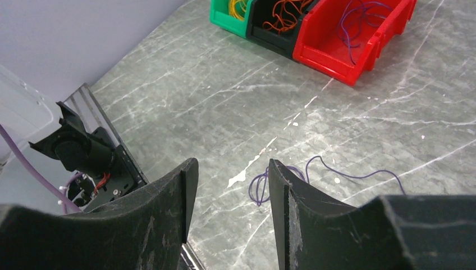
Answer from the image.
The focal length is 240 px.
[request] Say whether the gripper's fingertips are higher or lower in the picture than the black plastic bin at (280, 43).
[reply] lower
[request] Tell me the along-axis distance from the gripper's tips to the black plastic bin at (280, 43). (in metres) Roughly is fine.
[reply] 0.33
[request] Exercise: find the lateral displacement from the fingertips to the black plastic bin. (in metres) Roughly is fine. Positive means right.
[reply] +0.07
